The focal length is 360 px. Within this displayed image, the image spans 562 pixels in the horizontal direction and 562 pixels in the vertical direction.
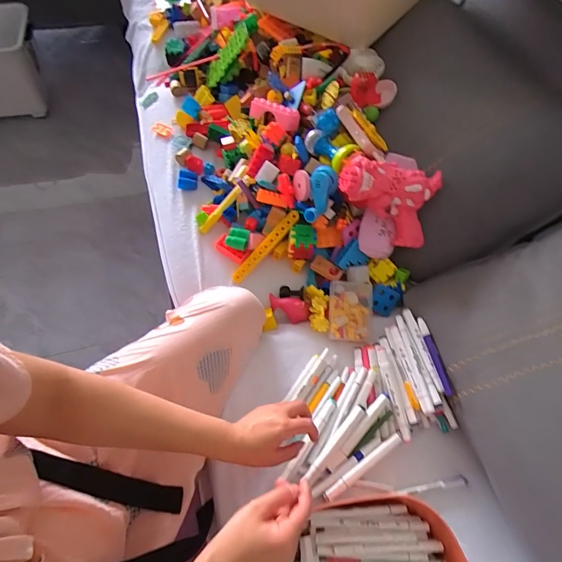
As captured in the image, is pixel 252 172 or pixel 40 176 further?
pixel 40 176

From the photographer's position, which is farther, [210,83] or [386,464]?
[210,83]

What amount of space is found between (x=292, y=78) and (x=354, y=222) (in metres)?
0.357

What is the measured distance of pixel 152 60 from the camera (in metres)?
1.016

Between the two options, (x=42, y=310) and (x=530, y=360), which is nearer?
(x=530, y=360)

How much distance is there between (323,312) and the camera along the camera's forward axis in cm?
65.5

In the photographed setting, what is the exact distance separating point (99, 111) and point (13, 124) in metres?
0.341

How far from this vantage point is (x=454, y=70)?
66.0 centimetres

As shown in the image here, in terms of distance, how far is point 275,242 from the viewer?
27.13 inches

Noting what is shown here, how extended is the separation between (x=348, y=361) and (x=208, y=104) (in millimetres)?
691

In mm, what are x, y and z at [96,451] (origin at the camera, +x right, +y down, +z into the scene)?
(-242, 224, 468)

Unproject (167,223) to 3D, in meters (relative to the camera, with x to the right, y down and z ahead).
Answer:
(-0.240, -0.122, 0.755)

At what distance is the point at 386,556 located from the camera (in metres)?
0.457

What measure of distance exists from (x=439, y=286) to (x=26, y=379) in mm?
617

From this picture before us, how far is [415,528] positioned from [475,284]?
380mm

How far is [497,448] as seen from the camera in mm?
519

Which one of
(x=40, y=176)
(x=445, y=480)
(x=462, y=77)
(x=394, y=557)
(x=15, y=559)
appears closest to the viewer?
(x=15, y=559)

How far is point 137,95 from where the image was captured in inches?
39.44

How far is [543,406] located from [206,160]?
76.6 centimetres

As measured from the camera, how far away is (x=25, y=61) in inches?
50.63

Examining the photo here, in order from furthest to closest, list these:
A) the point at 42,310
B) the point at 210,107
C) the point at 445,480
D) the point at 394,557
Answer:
1. the point at 42,310
2. the point at 210,107
3. the point at 445,480
4. the point at 394,557

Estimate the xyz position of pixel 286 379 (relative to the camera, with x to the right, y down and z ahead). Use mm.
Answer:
(9, 166, 598)

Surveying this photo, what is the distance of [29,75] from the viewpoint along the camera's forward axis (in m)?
1.266
